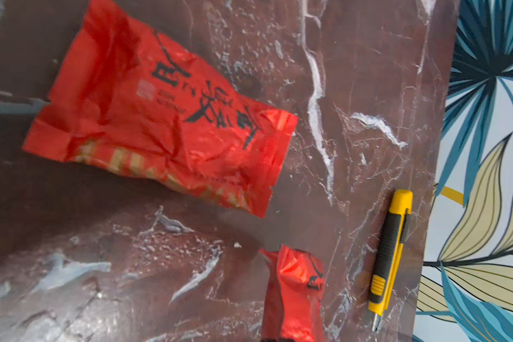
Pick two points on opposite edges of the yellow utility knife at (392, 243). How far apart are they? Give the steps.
True size ≈ 15.5 cm
Edges: (373, 331), (404, 190)
Apparent size = √((404 − 373)² + (331 − 190)²) = 144 px
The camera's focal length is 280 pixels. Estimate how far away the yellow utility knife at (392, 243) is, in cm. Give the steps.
Depth = focal length × true size / apparent size = 280 × 15.5 / 144 = 30.1 cm
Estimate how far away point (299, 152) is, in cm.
20.1
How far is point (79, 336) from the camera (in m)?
0.12
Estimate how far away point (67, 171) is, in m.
0.11
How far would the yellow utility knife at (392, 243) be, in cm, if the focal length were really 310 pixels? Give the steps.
Depth = focal length × true size / apparent size = 310 × 15.5 / 144 = 33.4 cm
